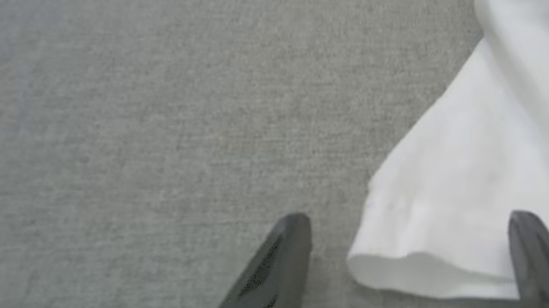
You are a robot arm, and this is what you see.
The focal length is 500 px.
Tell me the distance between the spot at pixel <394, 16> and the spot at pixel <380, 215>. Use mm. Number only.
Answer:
89
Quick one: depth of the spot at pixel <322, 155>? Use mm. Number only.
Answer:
127
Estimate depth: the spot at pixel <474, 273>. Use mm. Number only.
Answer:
93
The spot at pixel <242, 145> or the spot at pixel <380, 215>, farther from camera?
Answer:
spot at pixel <242, 145>
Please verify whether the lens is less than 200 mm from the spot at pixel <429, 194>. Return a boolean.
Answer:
true
